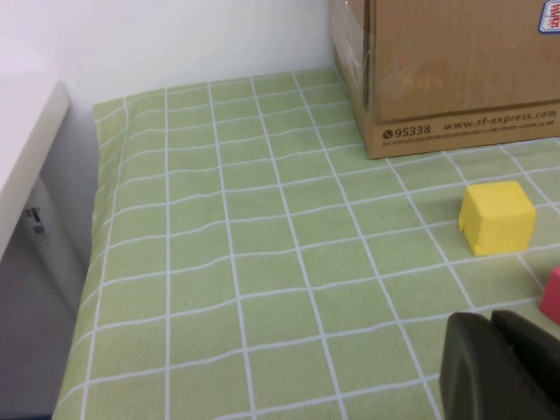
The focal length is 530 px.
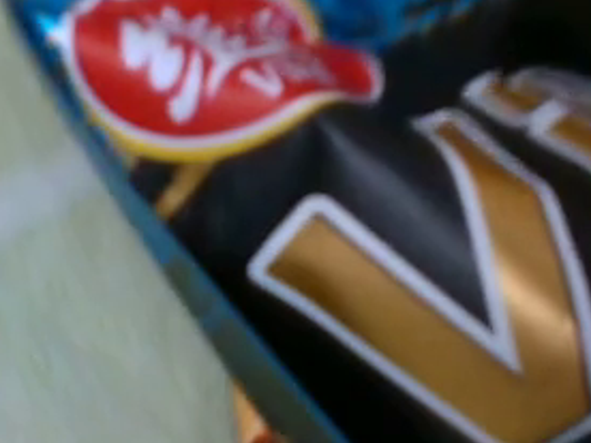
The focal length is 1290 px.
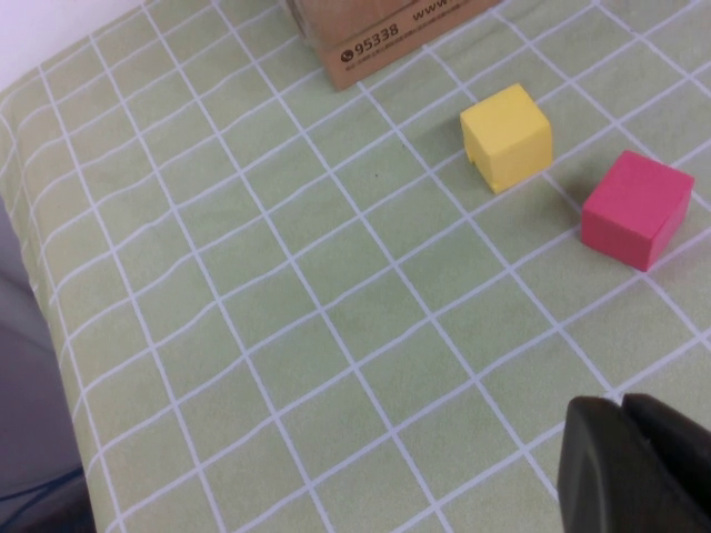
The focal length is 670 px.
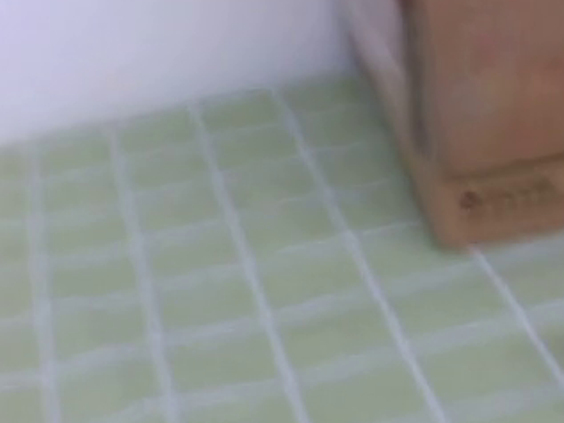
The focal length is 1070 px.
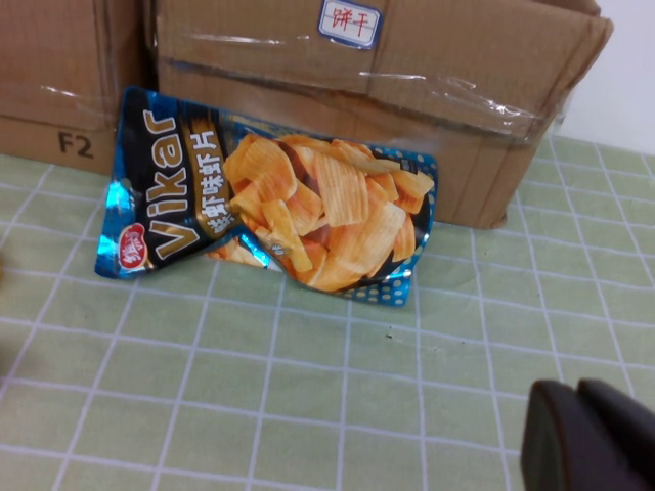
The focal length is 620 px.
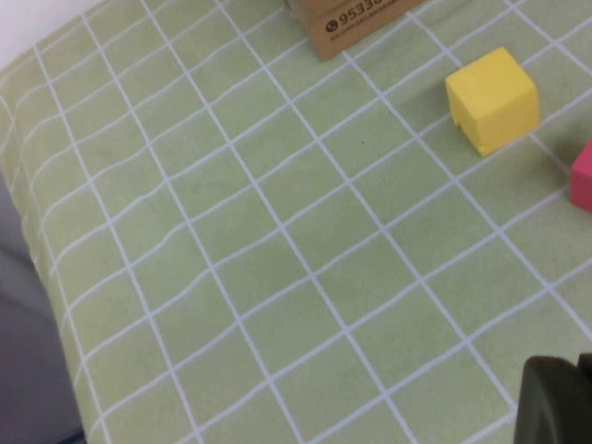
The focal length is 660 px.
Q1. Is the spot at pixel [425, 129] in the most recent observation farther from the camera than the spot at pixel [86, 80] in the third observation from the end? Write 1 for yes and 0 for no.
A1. 0

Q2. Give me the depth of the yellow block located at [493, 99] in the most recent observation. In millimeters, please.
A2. about 341 millimetres

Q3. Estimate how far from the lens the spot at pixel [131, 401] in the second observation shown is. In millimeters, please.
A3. about 140 millimetres

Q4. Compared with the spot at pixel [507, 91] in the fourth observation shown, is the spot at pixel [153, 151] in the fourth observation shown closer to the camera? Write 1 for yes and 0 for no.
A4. 0

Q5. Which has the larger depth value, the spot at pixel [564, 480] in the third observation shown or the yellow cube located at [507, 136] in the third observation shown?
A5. the yellow cube located at [507, 136] in the third observation shown

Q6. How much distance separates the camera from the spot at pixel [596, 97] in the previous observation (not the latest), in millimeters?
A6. about 607 millimetres

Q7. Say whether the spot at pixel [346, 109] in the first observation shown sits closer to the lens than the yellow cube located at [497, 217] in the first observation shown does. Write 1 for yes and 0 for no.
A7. 0

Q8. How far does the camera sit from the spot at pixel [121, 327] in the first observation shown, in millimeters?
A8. about 337 millimetres

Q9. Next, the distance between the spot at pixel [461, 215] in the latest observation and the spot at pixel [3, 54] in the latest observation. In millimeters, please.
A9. about 414 millimetres

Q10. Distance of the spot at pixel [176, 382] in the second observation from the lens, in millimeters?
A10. about 145 millimetres

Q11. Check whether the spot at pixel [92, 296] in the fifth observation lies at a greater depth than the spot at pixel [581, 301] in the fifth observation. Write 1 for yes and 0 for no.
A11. 0

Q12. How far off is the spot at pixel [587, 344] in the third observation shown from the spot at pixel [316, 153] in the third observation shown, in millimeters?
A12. about 198 millimetres

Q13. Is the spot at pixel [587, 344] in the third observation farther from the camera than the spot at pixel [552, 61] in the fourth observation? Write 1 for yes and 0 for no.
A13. 0

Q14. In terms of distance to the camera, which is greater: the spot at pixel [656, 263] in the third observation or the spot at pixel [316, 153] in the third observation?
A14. the spot at pixel [316, 153] in the third observation

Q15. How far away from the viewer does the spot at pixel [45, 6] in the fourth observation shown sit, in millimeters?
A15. about 587 millimetres

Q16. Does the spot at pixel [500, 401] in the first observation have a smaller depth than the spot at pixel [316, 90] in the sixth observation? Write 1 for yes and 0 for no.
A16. 1

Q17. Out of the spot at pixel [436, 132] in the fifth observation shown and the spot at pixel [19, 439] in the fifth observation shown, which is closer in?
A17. the spot at pixel [19, 439] in the fifth observation shown

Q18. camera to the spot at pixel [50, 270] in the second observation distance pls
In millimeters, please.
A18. about 135 millimetres

